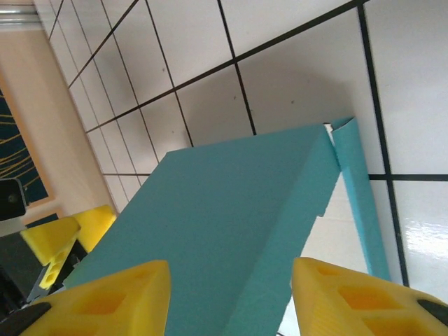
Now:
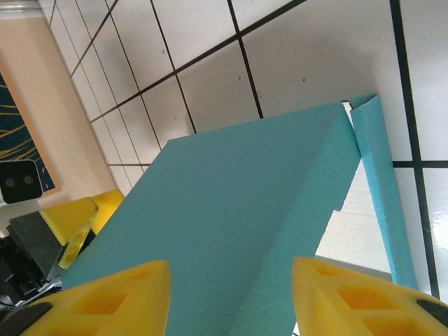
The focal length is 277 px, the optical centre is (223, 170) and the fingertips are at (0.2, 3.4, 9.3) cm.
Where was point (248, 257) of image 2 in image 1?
[243, 255]
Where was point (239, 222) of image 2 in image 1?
[236, 227]
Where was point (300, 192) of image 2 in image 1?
[288, 200]
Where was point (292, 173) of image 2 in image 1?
[280, 184]
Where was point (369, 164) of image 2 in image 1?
[348, 176]
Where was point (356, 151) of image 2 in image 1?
[336, 165]
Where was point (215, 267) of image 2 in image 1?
[213, 265]
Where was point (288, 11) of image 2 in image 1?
[278, 43]
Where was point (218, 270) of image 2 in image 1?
[215, 268]
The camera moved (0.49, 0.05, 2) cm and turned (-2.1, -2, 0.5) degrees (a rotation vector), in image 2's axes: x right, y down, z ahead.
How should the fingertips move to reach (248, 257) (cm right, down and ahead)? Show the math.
In image 1: (243, 255)
Lens distortion: small
Corrected for the turn = (243, 255) rotated by (2.1, 2, -0.5) degrees = (253, 244)
Shift in y = 244 - 257 = -13 px
Pixels from centre = 244 - 170 = 74 px
Depth = (focal length * move down - pixels from centre * move ahead) / shift = (277 * 0.05 - 74 * 2) / (-13) = (13.85 - 148) / (-13) = -134.15 / (-13) = 10.3 cm
Right of the camera = (x - centre x) * depth / focal length = (248 - 223) * 10.3 / 277 = 0.9 cm
Down from the camera = (y - centre y) * depth / focal length = (257 - 170) * 10.3 / 277 = 3.2 cm
From the fingertips = (right, down, depth) - fingertips = (0.9, 3.2, 10.3) - (0.2, 3.4, 9.3) = (0.7, -0.2, 1.0) cm
Between the fingers? maybe
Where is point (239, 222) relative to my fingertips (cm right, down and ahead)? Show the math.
In image 1: (236, 227)
Lens distortion: small
Corrected for the turn = (236, 227) rotated by (2.1, 2, -0.5) degrees = (246, 216)
Shift in x = 246 - 239 = 7 px, too small to triangulate
Depth by eye ≈ 12.3 cm
Right of the camera = (x - centre x) * depth / focal length = (239 - 223) * 12.3 / 277 = 0.7 cm
Down from the camera = (y - centre y) * depth / focal length = (222 - 170) * 12.3 / 277 = 2.3 cm
From the fingertips = (right, down, depth) - fingertips = (0.7, 2.3, 12.3) - (0.2, 3.4, 9.3) = (0.5, -1.1, 3.0) cm
Between the fingers? no
